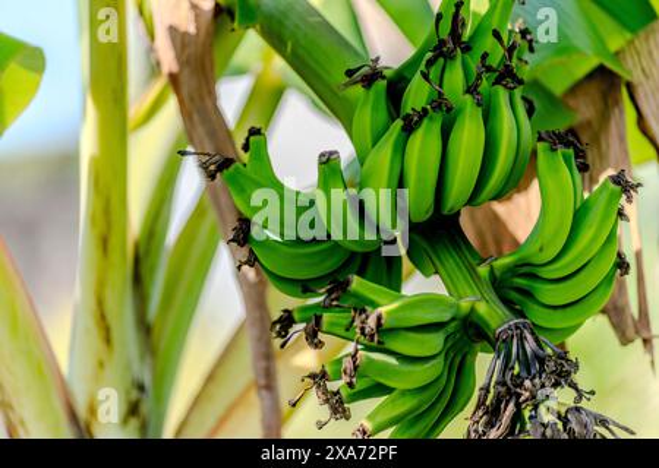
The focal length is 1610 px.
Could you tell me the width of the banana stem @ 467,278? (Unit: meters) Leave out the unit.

0.045

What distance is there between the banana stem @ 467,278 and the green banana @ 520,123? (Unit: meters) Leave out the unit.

0.167

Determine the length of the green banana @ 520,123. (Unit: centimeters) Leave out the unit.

15.4

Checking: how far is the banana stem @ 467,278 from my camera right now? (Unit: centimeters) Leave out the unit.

158.1

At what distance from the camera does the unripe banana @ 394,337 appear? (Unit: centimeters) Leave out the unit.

152.5

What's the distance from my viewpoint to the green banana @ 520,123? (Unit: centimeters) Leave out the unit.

161.2

